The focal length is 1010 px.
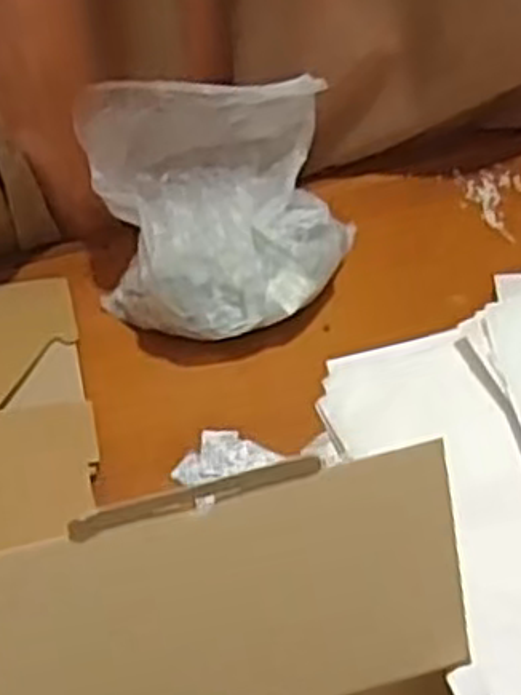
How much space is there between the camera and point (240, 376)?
87.1 cm

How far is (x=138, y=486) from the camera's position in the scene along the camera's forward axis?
80.4cm

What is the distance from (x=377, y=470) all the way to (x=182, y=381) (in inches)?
13.41

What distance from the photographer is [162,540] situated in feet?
1.74

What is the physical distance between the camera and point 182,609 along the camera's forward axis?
545 millimetres

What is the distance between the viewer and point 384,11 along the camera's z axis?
33.68 inches

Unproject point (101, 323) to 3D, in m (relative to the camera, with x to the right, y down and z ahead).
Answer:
(-0.141, -0.019, 0.901)

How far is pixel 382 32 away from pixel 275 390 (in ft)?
0.97

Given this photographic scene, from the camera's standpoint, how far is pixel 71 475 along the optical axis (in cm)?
80.2

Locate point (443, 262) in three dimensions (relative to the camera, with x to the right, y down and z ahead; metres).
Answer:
(0.163, -0.071, 0.943)

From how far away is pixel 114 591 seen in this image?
20.87 inches

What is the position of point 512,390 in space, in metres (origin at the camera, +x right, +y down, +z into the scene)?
(0.198, 0.037, 0.814)

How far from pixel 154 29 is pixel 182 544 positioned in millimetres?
431

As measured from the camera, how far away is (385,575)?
56.8 centimetres

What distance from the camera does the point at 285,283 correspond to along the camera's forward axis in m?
0.86
